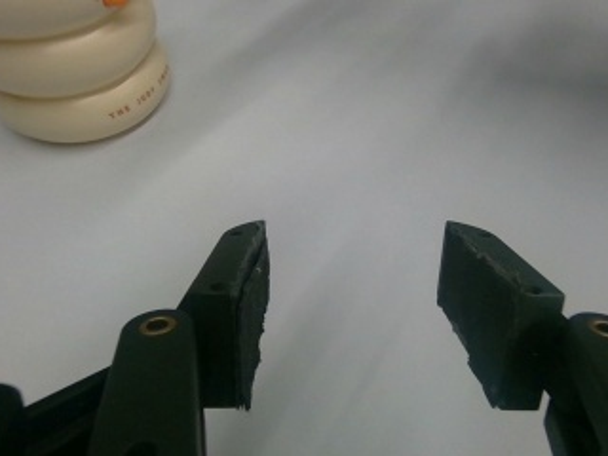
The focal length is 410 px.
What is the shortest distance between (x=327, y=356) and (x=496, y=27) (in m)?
0.314

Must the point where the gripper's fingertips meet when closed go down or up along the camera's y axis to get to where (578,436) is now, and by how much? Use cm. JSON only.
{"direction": "down", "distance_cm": 2.4}

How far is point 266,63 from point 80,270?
0.611 feet

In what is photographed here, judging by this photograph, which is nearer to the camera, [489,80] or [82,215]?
[82,215]

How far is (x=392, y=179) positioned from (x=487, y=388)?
0.178 metres

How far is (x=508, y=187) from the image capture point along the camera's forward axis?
0.248 m

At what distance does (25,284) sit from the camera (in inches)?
7.86

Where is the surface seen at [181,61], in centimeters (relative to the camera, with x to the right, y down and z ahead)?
(-8.6, -11.7, 29.3)

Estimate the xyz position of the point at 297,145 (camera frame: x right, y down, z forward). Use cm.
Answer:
(-0.4, -5.1, 25.6)

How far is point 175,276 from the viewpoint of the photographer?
0.673 feet

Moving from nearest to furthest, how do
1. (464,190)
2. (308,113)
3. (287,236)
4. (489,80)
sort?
1. (287,236)
2. (464,190)
3. (308,113)
4. (489,80)

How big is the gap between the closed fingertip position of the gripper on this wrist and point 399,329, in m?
0.099

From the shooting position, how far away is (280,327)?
7.64 inches

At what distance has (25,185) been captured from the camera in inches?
9.06

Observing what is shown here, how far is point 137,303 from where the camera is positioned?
197mm

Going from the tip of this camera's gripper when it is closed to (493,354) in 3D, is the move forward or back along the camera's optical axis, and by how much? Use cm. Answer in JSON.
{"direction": "back", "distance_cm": 3.6}

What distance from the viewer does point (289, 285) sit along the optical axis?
8.10 inches

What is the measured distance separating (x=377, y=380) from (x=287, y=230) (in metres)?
0.088

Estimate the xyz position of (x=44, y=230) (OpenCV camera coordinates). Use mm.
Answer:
(-133, 1, 215)

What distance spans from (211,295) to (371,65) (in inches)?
10.71

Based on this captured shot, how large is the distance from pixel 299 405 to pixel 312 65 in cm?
22.9

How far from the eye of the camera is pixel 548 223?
235mm

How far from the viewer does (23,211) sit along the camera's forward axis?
0.724 ft

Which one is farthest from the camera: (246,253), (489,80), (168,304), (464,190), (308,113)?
(489,80)

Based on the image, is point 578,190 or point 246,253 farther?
point 578,190

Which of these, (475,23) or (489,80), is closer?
(489,80)

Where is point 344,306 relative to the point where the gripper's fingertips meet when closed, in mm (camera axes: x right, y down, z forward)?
(6, 31, 88)
